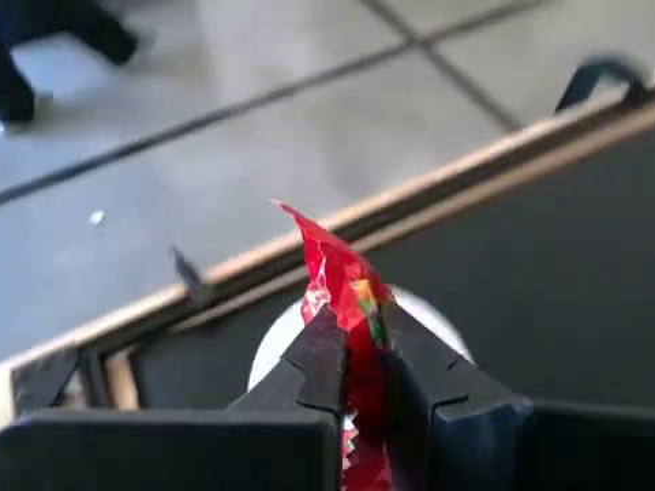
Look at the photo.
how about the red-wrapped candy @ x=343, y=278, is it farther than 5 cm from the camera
yes
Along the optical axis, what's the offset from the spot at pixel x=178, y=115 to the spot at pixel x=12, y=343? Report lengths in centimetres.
Looks like -56.0 cm.
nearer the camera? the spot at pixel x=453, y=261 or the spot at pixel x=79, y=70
Going with the spot at pixel x=453, y=261.
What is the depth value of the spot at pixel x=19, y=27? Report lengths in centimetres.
Close to 221.3 cm.
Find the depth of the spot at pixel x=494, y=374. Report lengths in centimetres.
Estimated at 40.4 cm.
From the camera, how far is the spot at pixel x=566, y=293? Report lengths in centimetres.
The spot at pixel x=566, y=293 sits about 44.5 cm away.
